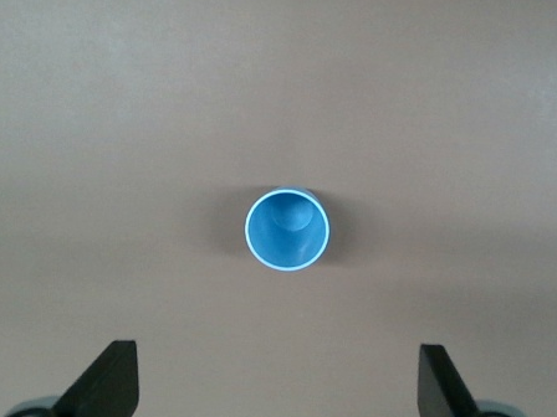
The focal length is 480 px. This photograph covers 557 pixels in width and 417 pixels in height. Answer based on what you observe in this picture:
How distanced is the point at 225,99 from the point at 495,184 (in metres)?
0.32

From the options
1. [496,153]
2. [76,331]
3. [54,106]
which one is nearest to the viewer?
[496,153]

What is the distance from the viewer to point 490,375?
569 millimetres

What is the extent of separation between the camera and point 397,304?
0.56m

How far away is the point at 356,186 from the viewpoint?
545 mm

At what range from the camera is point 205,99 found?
543 mm

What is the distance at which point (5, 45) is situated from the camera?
1.816ft

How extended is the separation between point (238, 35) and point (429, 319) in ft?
1.30

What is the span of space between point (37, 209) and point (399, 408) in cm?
49.3

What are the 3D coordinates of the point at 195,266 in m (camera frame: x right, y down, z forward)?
(-0.096, 0.067, 0.580)

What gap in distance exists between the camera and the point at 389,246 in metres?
0.55

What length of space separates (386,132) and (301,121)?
9.6 centimetres

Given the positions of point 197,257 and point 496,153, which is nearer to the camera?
point 496,153

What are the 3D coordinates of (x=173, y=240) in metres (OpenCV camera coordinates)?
(-0.122, 0.036, 0.576)

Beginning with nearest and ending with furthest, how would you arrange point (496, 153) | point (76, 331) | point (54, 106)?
1. point (496, 153)
2. point (54, 106)
3. point (76, 331)

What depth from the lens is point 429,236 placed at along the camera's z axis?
0.55 metres

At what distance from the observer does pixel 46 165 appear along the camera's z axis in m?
0.57

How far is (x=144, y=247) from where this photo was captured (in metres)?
0.58

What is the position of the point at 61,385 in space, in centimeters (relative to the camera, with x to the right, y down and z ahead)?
(-26.5, 21.7, 62.2)

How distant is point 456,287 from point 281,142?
26.5 cm

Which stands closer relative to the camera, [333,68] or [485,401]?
[333,68]

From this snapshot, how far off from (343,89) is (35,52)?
35.1cm

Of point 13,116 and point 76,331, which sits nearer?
point 13,116
